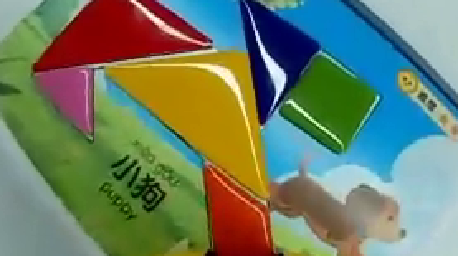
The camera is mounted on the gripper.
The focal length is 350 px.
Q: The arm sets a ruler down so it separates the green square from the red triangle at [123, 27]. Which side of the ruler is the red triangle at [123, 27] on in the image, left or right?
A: left
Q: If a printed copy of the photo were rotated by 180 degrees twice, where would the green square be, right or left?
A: right
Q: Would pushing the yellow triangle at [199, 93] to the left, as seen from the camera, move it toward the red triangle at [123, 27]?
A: yes
